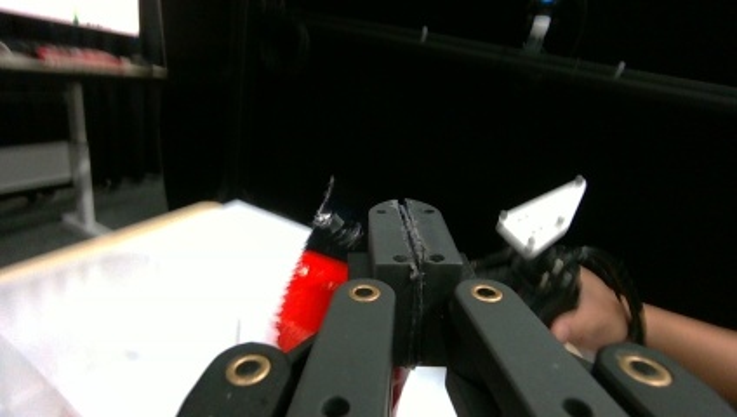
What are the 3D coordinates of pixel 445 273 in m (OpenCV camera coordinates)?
(0.017, 0.014, 0.082)

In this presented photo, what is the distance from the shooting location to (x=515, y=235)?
340 millimetres

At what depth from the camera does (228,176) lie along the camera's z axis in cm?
157.8

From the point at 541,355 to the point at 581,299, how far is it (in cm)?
31.0

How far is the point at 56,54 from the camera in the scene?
1.104 meters

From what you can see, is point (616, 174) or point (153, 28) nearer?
point (616, 174)

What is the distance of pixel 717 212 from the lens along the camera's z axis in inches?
39.96

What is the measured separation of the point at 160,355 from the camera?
306 mm

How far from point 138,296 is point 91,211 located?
5.415ft

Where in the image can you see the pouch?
(306,292)

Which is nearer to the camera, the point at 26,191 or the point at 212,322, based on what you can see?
the point at 212,322

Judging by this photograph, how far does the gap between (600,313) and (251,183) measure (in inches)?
59.41

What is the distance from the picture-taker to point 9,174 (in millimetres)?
1368

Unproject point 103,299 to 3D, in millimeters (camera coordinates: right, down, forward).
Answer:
(-201, 69, 284)

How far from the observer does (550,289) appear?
0.322 meters

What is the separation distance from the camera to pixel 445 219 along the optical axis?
132.8cm

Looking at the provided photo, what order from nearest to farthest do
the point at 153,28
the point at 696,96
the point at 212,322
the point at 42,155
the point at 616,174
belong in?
the point at 212,322, the point at 696,96, the point at 616,174, the point at 42,155, the point at 153,28

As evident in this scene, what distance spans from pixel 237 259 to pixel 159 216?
1.670m
